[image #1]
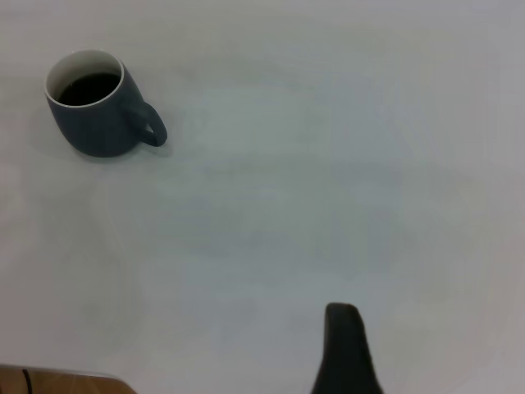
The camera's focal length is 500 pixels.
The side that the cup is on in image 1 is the left.
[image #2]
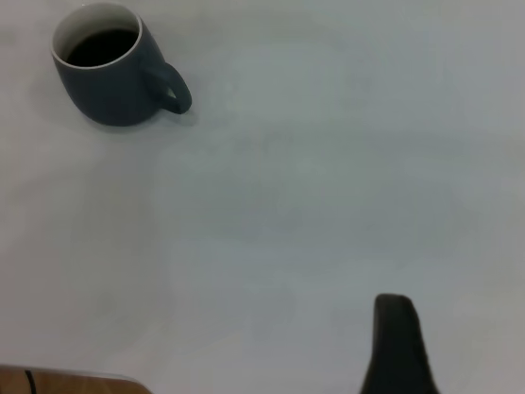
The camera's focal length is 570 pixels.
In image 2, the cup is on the left.
